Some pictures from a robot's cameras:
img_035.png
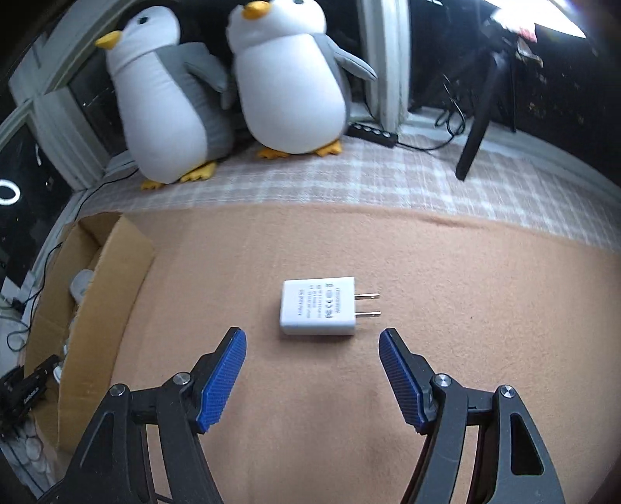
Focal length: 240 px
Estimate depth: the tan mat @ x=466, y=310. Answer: About 15.0 centimetres.
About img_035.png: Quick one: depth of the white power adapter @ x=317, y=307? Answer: About 14.7 centimetres.
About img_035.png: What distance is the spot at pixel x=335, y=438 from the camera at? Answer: About 12.4 centimetres.
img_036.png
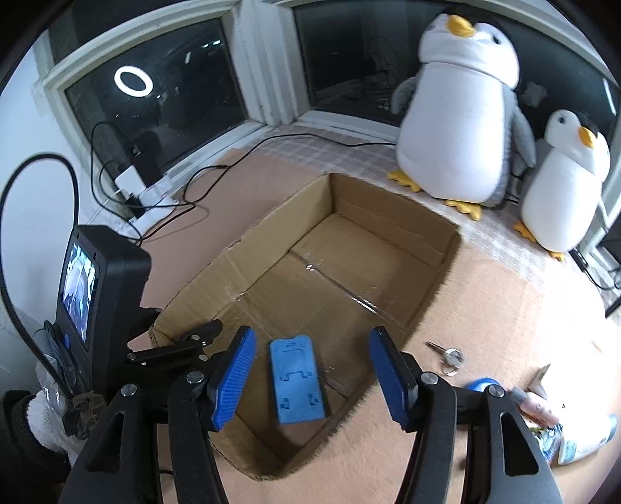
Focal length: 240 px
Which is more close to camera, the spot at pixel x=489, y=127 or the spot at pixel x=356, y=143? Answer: The spot at pixel x=489, y=127.
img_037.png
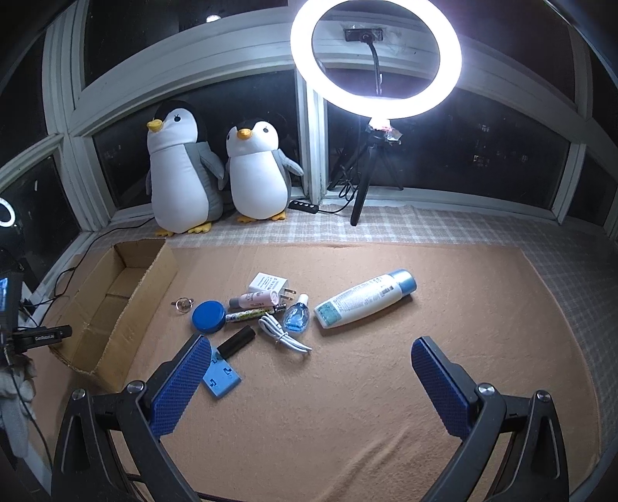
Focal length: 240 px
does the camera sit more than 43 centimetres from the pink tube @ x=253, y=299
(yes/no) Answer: No.
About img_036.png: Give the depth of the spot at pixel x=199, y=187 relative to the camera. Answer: About 40.8 centimetres.
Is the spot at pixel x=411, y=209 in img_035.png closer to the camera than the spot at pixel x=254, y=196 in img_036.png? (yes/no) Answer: Yes.
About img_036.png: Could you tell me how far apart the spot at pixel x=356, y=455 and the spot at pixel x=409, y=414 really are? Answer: About 14.6 centimetres.
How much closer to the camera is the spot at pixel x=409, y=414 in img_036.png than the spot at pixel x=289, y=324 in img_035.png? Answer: 8.5 centimetres.
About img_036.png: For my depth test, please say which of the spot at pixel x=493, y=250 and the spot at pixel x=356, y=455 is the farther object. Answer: The spot at pixel x=493, y=250.
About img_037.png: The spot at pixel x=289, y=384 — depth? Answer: About 24.3 centimetres.
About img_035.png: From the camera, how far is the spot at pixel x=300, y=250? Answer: About 19.9 centimetres.
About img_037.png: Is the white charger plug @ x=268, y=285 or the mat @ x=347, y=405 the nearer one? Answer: The mat.
